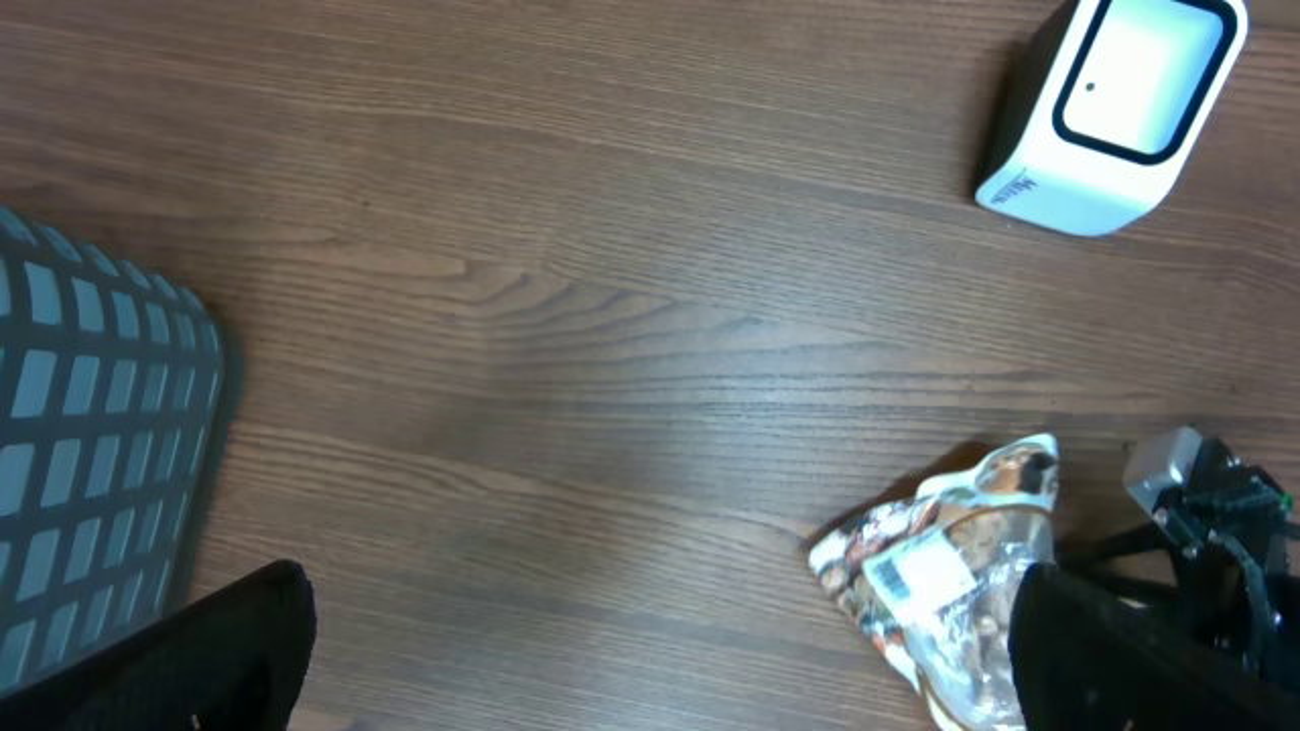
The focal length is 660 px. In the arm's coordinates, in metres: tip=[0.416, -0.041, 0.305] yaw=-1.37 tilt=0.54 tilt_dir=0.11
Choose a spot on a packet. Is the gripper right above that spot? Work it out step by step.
Packet: pixel (919, 565)
Going straight down, the gripper lands at: (625, 464)
Offset right in the image ≈ 0.167 m
Offset up in the image ≈ -0.055 m
Image right, in the arm's axes = (cos(yaw), sin(yaw)) = (cos(-1.37), sin(-1.37)) = (0.199, -0.980)
Image up, in the arm's axes = (-sin(yaw), cos(yaw)) = (0.980, 0.199)
Move = offset right × image right + offset up × image up = 0.167 × (0.199, -0.980) + (-0.055) × (0.980, 0.199) = (-0.021, -0.175) m
New position = tip + move = (0.416, -0.041) + (-0.021, -0.175) = (0.395, -0.216) m
Length of the move = √((-0.021)² + (-0.175)²) = 0.176 m
Lined up (within 0.02 m)? 0.176 ≥ 0.02, so no
